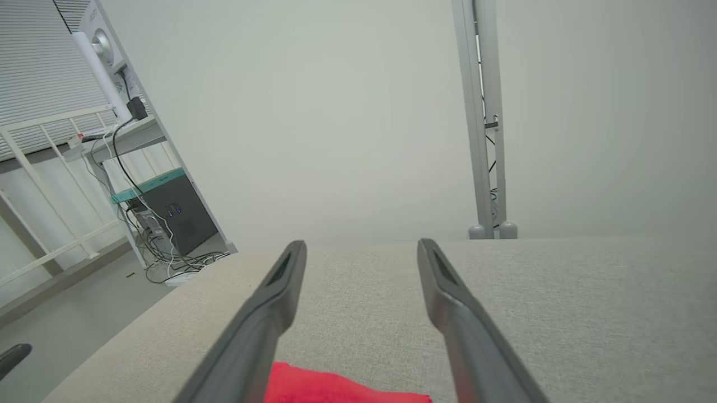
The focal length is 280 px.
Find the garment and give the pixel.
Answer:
(336, 389)

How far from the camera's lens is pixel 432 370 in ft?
0.838

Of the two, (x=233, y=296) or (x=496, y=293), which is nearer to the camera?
(x=496, y=293)

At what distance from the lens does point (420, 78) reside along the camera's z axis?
59.0 cm

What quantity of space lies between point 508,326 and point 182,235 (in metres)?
1.808

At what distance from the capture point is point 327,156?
0.771 m

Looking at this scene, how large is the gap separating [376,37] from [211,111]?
0.558 m

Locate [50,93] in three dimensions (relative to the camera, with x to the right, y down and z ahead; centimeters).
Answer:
(-183.4, -78.1, 154.0)

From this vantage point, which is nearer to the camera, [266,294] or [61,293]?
[266,294]

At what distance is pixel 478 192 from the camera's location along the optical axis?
66.9 centimetres

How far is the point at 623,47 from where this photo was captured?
1.472 feet

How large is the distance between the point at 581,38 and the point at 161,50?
105.1cm

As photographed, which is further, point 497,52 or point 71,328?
point 71,328

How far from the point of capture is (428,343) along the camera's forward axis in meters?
0.282

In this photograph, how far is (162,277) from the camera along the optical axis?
151.0cm

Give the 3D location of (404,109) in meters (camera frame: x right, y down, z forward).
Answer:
(0.105, -0.265, 0.633)

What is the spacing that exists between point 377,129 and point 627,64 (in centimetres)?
48.0

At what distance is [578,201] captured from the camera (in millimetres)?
597
